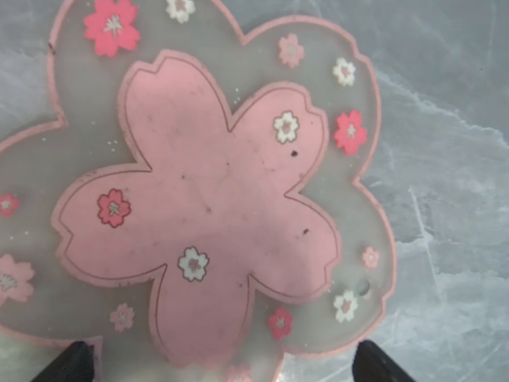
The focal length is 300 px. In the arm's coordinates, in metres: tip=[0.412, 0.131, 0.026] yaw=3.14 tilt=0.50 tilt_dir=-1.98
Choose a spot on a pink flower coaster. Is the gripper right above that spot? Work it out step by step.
Pink flower coaster: at (186, 236)
Spot straight below the gripper: (211, 336)
Offset right in the picture ≈ -0.009 m
Offset up in the picture ≈ 0.034 m
Picture right, in the arm's axes = (cos(yaw), sin(yaw)) = (cos(3.14), sin(3.14)) = (-1.000, 0.002)
Picture up, in the arm's axes = (-sin(yaw), cos(yaw)) = (-0.002, -1.000)
Move = offset right * picture right + offset up * picture up = -0.009 * (-1.000, 0.002) + 0.034 * (-0.002, -1.000) = (0.009, -0.034) m
Target = tip + move = (0.412, 0.131) + (0.009, -0.034) = (0.421, 0.097) m
Distance to move = sqrt(0.009^2 + (-0.034)^2) = 0.035 m
Lined up (within 0.02 m)? 0.035 >= 0.02, so no
